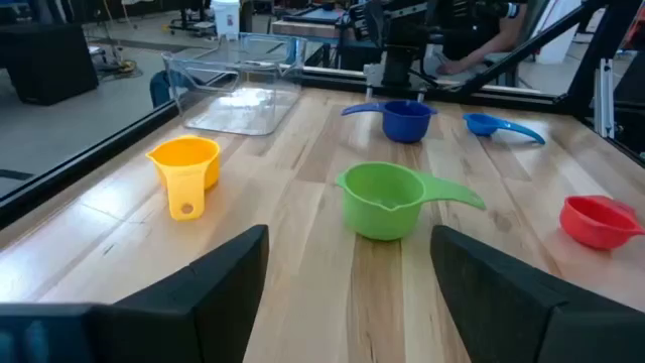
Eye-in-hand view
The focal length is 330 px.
Operator: Based on this photo, does the end effector appear left of the yellow cup at (184, 156)?
a. No
b. Yes
Robot: a
Operator: Which direction, right or left, gets the yellow cup at (184, 156) over to the green cup at (388, 190)?
a. right
b. left
Robot: a
Operator: If the gripper travels 200 millimetres the way it's pointing, do its fingertips pass the point level with the yellow cup at (184, 156)?
a. Yes
b. No
Robot: b
